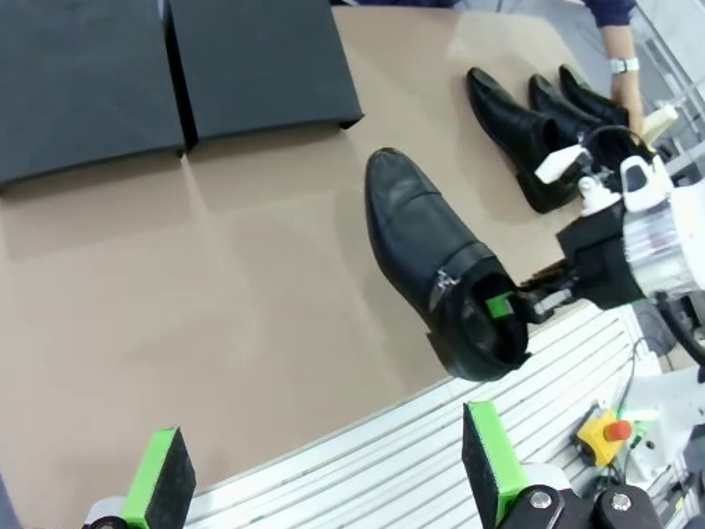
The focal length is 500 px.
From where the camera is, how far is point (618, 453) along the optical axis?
82.5 cm

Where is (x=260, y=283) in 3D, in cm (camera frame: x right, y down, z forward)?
(-10.2, 2.1, 55.6)

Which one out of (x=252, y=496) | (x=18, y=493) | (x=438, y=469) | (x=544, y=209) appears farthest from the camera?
(x=544, y=209)

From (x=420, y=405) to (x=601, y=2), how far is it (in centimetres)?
78.8

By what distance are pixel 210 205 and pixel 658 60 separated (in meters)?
3.42

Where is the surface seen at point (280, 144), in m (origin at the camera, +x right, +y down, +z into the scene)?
(-0.091, -0.154, 0.628)

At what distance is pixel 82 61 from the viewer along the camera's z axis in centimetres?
46.3

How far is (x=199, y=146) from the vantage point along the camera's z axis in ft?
1.91

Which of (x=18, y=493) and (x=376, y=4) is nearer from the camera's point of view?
(x=18, y=493)

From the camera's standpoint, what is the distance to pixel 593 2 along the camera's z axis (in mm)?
784

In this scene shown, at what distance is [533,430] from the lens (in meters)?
0.79

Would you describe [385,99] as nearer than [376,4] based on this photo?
Yes

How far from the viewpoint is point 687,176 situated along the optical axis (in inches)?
88.60

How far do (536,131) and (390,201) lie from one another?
333 mm

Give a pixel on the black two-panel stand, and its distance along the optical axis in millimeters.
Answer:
(163, 61), 505 millimeters

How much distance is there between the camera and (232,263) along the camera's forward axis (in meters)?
0.55

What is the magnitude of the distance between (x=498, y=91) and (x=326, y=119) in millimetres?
347

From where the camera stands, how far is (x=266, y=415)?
0.51 m
